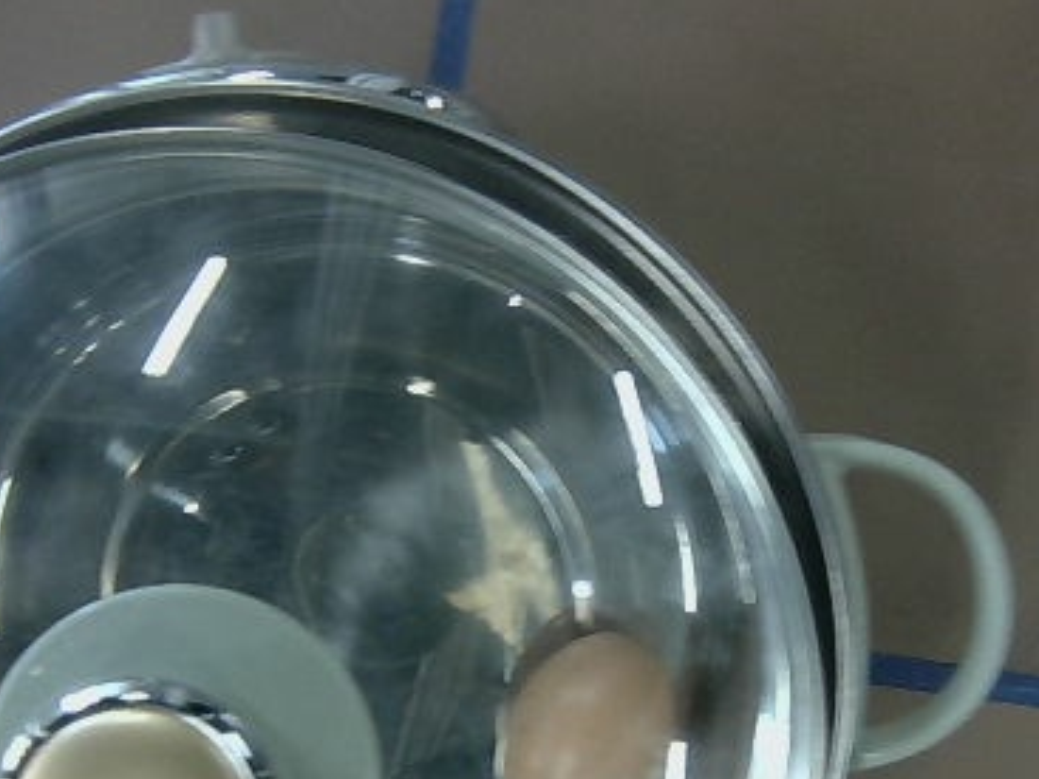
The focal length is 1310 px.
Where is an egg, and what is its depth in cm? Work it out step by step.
Position in the image: (590, 720)
Edges: (505, 742), (669, 742)
Size in pixels = 669 - 505 = 164 px
Real size ≈ 4.0 cm
Depth = focal length * real size / size in pixels = 1310 * 4.0 / 164 = 32.0 cm
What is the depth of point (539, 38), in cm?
36.9
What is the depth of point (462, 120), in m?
0.25
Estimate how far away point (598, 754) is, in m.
0.31
